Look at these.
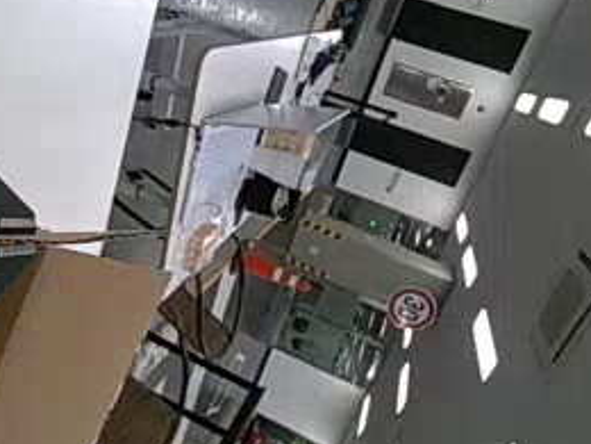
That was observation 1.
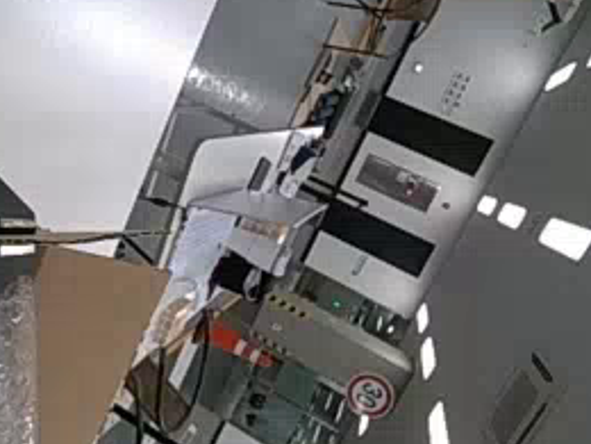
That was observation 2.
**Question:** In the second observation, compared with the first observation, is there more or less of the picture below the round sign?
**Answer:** Less

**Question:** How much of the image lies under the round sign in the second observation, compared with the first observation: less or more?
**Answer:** Less

